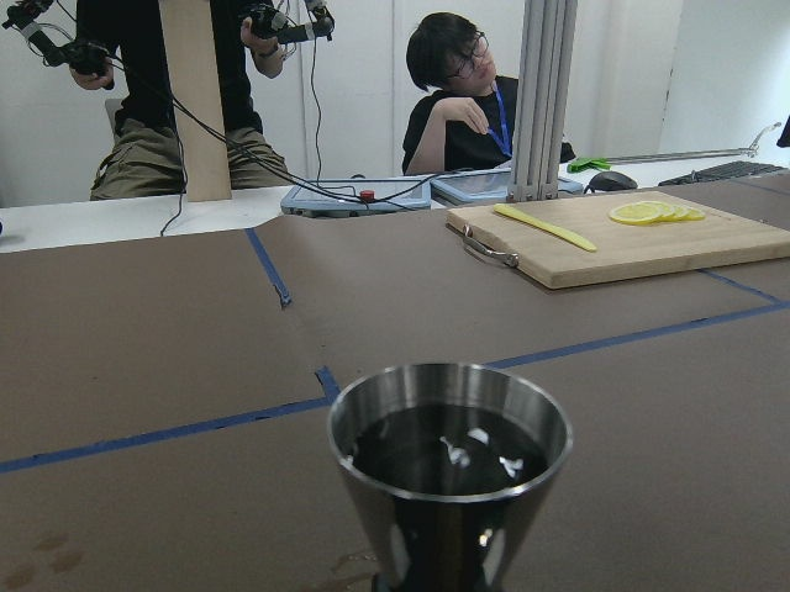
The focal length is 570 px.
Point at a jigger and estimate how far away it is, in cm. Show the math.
Position in the image: (446, 529)
Opposite edges: (343, 477), (553, 477)
Size in pixels = 553 - 343 = 210 px
True size ~ 6.4 cm
Depth = focal length * true size / size in pixels = 570 * 6.4 / 210 = 17.4 cm
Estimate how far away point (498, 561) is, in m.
0.180
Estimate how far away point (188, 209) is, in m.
1.197
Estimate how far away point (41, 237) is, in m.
1.021
